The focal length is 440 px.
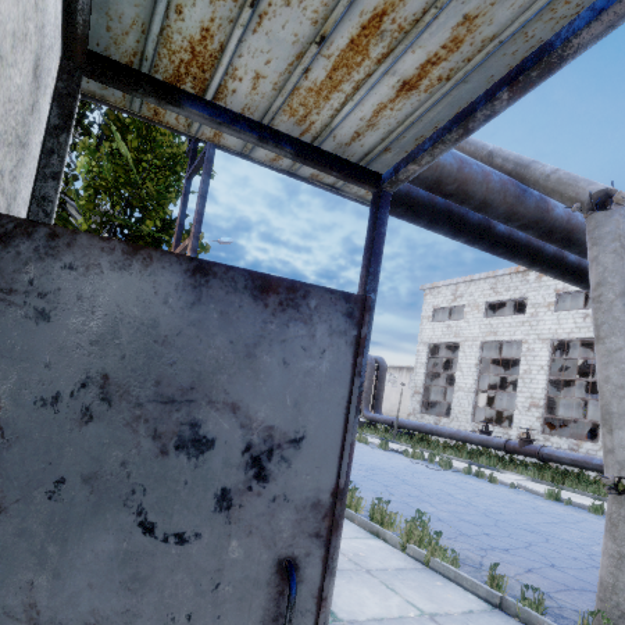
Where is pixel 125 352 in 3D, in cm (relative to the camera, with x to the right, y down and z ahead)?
(-55, 12, 125)

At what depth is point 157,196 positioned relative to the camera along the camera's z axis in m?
7.06

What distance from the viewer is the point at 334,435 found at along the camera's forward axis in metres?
1.44

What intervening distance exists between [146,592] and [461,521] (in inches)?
336

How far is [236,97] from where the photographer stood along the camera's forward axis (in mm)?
1857

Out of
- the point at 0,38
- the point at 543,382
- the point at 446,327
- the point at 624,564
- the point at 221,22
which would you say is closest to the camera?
the point at 0,38

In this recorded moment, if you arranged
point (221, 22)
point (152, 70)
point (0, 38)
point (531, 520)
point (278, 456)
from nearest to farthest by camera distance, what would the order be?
point (0, 38), point (278, 456), point (221, 22), point (152, 70), point (531, 520)

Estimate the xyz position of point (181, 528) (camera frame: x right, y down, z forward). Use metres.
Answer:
(-0.39, 0.64, 1.24)

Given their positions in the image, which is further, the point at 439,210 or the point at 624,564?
the point at 439,210

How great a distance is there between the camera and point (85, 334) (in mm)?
1216

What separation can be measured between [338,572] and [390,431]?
23695mm

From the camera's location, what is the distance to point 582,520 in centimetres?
1089

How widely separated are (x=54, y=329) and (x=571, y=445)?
1040 inches

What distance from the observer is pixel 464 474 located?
51.9 feet

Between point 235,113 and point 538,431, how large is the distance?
26731 millimetres

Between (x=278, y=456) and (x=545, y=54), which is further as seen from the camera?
(x=545, y=54)

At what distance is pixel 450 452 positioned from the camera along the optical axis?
2108cm

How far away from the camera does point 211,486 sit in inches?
50.5

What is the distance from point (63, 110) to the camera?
1567 mm

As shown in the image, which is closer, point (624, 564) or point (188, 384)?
point (188, 384)

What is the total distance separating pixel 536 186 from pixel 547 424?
2612cm

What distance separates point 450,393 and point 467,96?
116ft

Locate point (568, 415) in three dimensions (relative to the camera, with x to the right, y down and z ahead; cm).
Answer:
(2248, 943, 4116)
